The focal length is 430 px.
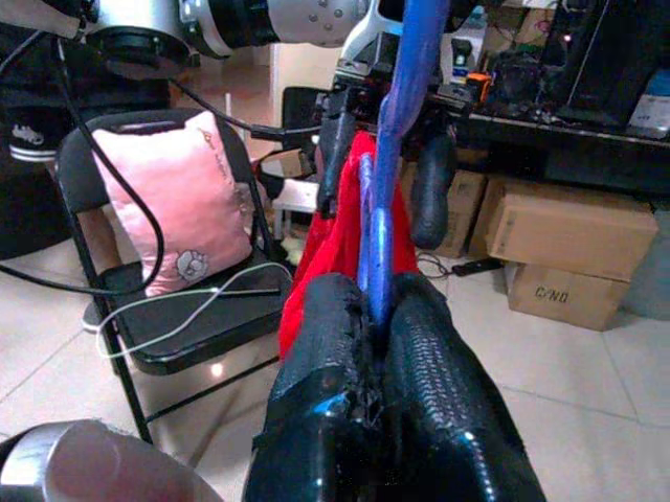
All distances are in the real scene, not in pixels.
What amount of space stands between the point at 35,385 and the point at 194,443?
482mm

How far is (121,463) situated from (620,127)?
1377 millimetres

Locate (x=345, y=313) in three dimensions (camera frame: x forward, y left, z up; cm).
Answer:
(7.2, -0.2, -1.2)

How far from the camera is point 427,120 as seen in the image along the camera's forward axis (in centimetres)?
21.8

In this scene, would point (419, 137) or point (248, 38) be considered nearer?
point (419, 137)

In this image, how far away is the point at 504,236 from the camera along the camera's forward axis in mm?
1359

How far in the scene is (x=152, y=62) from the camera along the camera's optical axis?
0.947 ft

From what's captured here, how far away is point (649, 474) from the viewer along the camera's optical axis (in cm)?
96.5

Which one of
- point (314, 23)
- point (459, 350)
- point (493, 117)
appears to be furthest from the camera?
point (493, 117)

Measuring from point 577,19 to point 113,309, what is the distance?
151.2 centimetres

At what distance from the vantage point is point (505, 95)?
1297 mm

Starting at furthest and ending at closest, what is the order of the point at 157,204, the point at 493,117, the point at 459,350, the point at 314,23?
the point at 493,117
the point at 157,204
the point at 314,23
the point at 459,350

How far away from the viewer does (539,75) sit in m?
1.261

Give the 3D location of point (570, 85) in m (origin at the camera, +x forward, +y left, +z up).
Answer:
(1.105, -0.613, 0.422)

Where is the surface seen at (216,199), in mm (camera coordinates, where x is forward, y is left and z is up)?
(923, 266, 101)

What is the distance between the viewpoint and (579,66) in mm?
1079

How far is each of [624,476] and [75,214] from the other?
1339 mm

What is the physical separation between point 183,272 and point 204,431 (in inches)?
17.12

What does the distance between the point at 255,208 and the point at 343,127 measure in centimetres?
85.5

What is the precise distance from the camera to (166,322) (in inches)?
33.56

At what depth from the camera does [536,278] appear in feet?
4.492

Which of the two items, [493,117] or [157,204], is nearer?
[157,204]
